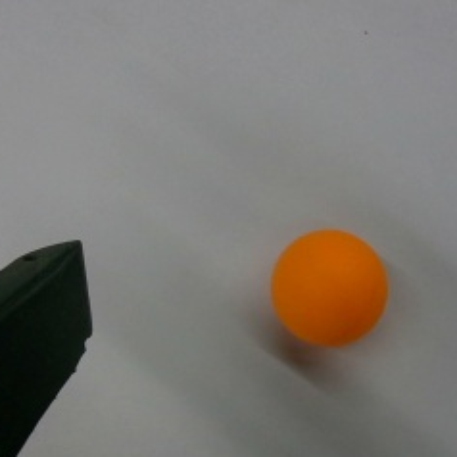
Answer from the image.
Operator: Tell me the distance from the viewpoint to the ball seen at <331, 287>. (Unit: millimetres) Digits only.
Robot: 128
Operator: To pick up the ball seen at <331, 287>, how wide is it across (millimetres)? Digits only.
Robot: 40
